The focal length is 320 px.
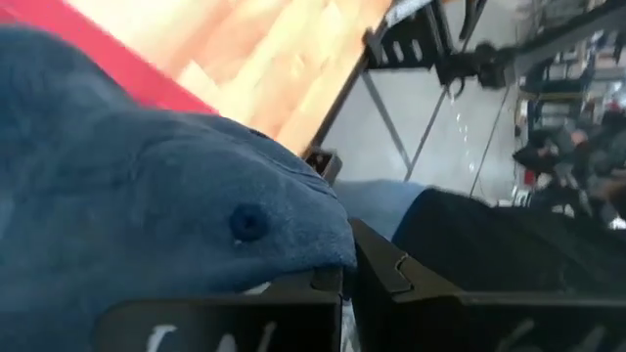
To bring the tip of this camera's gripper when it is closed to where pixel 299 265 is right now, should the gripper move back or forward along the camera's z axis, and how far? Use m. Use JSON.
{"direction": "back", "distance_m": 0.035}

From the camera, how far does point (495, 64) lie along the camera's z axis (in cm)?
65.4

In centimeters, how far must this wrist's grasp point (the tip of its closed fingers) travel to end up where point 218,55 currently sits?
29.6

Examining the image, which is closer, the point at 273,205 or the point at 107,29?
the point at 273,205

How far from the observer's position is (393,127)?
2315mm

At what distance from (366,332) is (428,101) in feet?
9.410

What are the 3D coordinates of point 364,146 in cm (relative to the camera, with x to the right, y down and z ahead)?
(31.9, -21.4, 207.8)

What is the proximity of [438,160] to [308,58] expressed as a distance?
278.2 centimetres

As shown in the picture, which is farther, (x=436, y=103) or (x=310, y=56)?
(x=436, y=103)

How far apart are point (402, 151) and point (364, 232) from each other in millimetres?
2486

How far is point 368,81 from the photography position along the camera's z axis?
2.001 metres

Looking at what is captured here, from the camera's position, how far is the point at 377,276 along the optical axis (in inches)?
2.65

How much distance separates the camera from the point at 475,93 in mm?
3424

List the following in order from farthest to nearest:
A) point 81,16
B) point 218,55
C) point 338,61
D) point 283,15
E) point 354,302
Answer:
1. point 338,61
2. point 283,15
3. point 218,55
4. point 81,16
5. point 354,302

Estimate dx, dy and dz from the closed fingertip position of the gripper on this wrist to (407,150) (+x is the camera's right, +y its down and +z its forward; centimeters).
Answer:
(72.0, -24.8, 241.0)

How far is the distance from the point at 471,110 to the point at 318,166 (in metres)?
3.503

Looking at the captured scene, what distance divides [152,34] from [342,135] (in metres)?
1.639

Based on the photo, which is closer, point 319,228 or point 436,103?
point 319,228

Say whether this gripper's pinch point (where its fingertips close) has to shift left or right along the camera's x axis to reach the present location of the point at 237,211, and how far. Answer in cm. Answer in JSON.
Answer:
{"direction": "left", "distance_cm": 3.1}

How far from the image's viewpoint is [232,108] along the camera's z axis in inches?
14.16

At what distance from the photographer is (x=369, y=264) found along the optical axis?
73mm

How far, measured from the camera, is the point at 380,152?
2.246m

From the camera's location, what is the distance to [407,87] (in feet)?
7.830

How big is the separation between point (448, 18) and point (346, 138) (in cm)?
123.2

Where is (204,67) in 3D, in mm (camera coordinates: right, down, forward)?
(-115, -115, 327)

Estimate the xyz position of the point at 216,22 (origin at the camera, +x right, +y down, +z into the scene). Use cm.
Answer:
(-10.4, -16.4, 32.9)

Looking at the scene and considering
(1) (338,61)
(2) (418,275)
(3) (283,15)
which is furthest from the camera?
(1) (338,61)
